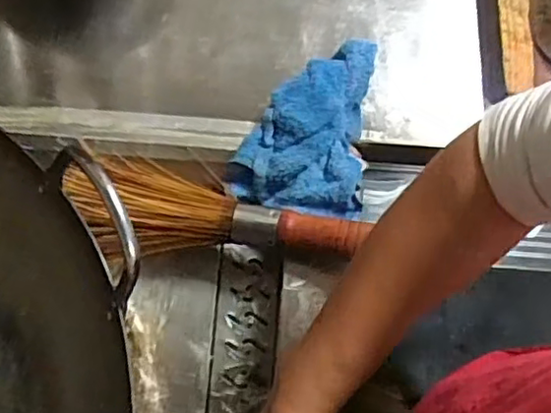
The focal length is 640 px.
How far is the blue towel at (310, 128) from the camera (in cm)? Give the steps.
Edges: (352, 39), (352, 218)
Actual size ≈ 16.6 cm
Size in the image = 218 − 39 = 179 px
Distance from the camera = focal length × actual size ÷ size in the image = 640 × 16.6 ÷ 179 = 59.4 cm
